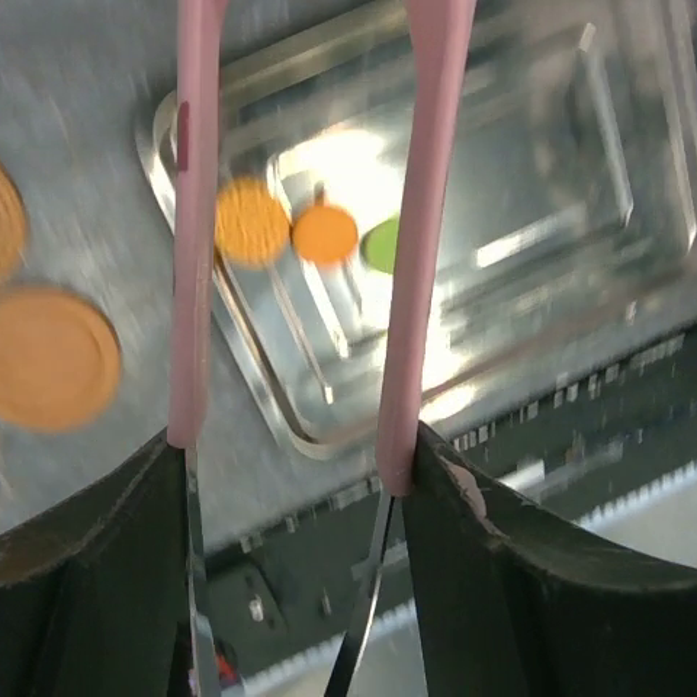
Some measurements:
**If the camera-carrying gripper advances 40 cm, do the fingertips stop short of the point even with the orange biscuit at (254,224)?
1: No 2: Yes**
1

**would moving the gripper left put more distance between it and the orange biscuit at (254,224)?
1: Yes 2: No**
2

